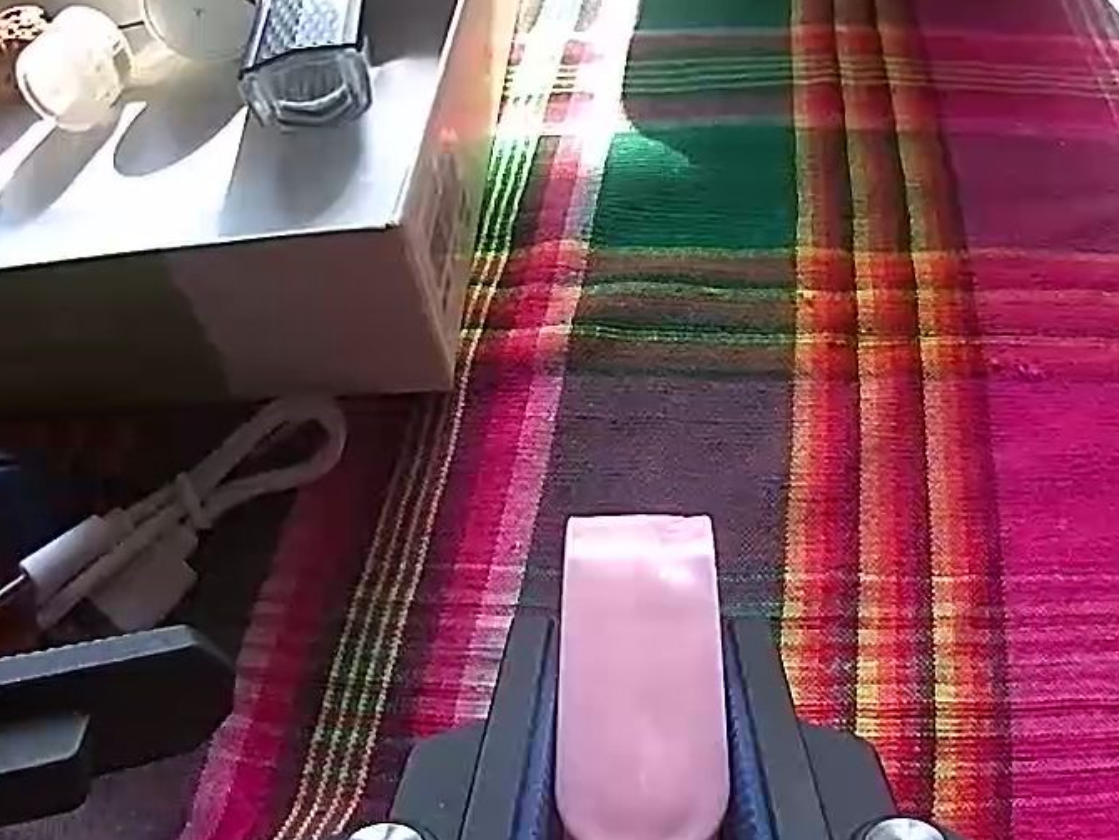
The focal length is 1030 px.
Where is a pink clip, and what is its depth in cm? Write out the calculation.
Pixel: (638, 769)
Opposite edges: (556, 726), (725, 726)
Size in the image = 725 - 556 = 169 px
Actual size ≈ 1.7 cm
Depth = focal length × actual size / size in the image = 1030 × 1.7 / 169 = 10.4 cm
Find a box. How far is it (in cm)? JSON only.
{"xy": [166, 256], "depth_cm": 13.9}
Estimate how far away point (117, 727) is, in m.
0.110
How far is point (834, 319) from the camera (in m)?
0.167
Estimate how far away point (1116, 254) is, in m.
0.171
